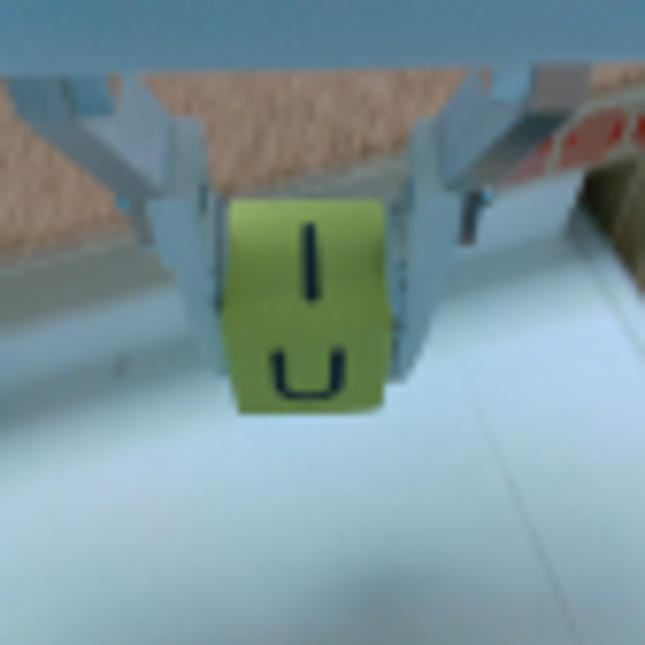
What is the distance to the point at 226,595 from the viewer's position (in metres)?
0.295

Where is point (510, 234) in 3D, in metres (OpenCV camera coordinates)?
(0.079, -0.039, 0.353)

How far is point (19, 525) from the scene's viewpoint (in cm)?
31.2

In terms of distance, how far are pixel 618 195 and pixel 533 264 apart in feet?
0.150

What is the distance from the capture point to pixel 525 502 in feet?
1.000

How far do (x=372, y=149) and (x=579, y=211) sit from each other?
0.129 meters

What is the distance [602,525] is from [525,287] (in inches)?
4.17

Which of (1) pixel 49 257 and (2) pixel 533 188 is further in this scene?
(2) pixel 533 188

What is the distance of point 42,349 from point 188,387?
0.060m

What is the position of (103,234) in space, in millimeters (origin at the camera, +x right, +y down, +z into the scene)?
(-74, -29, 265)

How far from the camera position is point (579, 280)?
353 mm

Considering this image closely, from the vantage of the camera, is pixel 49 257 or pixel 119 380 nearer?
pixel 49 257

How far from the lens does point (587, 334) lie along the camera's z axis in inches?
13.37

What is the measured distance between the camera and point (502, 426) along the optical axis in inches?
12.64

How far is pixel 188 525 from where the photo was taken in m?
0.309

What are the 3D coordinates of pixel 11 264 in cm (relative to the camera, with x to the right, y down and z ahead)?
(-10.3, -1.9, 26.4)

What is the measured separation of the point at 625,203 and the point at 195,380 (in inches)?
7.81

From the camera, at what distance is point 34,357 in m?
0.327

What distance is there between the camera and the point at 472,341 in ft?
1.117

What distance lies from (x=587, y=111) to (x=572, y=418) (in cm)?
11.9
